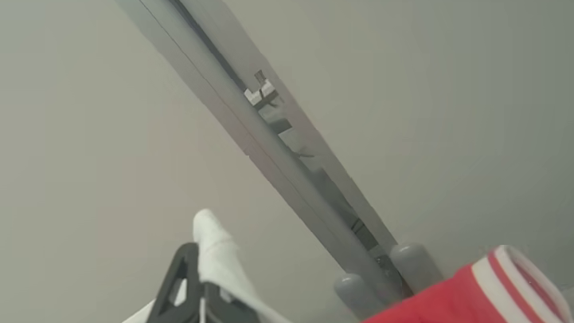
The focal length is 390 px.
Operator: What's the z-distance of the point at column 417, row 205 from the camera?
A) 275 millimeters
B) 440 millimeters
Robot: B) 440 millimeters
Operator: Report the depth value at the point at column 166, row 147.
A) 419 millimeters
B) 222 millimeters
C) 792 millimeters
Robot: A) 419 millimeters
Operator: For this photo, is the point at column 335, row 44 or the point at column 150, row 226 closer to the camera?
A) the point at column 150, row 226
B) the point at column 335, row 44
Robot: B) the point at column 335, row 44
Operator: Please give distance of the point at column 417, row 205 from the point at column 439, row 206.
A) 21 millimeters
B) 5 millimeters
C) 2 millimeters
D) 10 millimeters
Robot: A) 21 millimeters
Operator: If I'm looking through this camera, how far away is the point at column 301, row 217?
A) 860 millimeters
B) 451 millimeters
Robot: B) 451 millimeters
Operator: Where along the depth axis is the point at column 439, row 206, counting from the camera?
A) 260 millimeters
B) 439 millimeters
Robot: B) 439 millimeters
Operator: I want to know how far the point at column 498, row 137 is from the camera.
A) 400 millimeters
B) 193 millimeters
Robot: A) 400 millimeters
